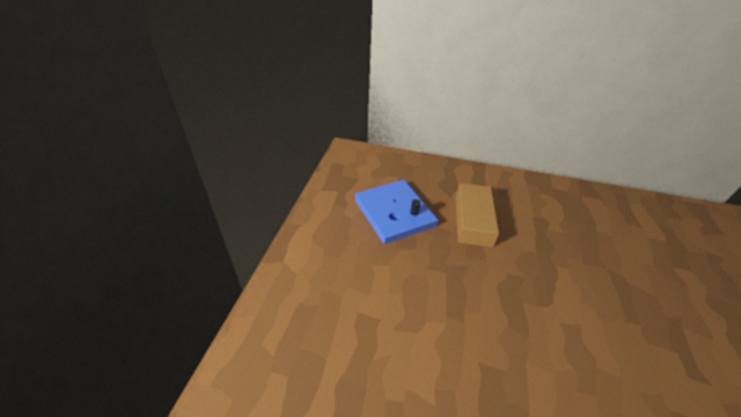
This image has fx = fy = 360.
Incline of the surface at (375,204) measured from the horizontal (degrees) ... 0
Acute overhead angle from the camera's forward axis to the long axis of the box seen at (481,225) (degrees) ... 6
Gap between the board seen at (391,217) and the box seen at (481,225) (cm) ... 3.1
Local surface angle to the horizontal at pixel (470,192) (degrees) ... 0
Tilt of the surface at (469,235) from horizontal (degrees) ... 89
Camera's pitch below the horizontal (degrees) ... 43
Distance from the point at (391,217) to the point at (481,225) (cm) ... 12.8
